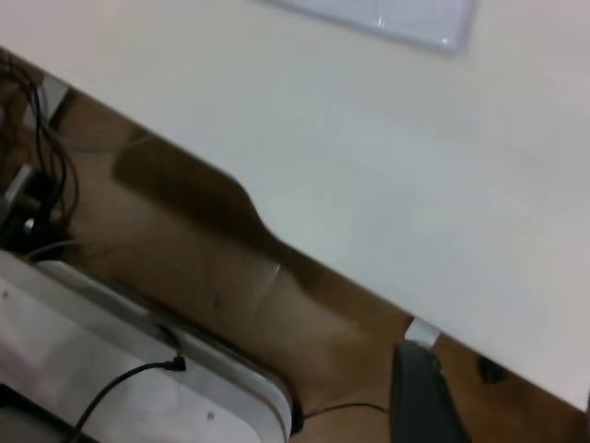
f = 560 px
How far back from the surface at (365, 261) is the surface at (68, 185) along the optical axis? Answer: 66.1 cm.
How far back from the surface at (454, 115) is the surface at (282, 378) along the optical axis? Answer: 59.8 cm.
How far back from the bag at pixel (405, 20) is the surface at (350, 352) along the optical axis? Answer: 59.2 cm.
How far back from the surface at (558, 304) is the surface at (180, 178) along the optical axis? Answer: 66.2 cm.
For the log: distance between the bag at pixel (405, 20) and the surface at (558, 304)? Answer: 23.7 cm.
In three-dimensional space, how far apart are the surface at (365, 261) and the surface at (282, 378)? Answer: 65.7 cm.
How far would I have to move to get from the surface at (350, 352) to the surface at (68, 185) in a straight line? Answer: 61.6 cm.
